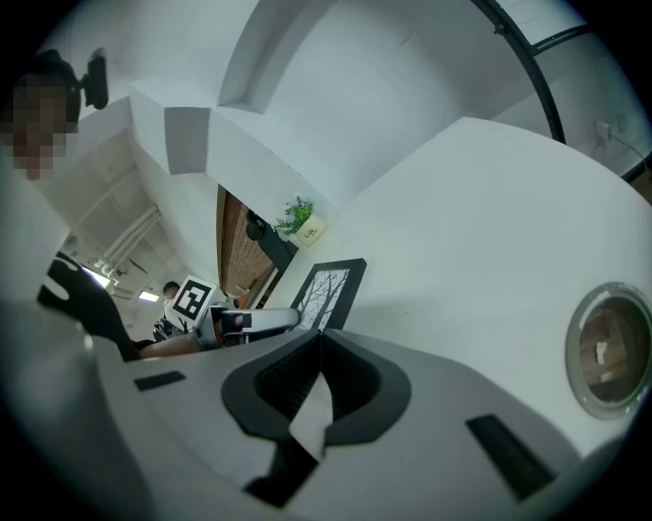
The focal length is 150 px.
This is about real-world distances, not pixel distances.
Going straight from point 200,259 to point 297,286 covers three thousand ninety-four millimetres.
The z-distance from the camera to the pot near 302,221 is five hundred fifty-four millimetres.
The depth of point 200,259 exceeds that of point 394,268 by two thousand two hundred ninety-eight millimetres.
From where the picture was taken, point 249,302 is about one thousand three hundred twenty-five millimetres away.
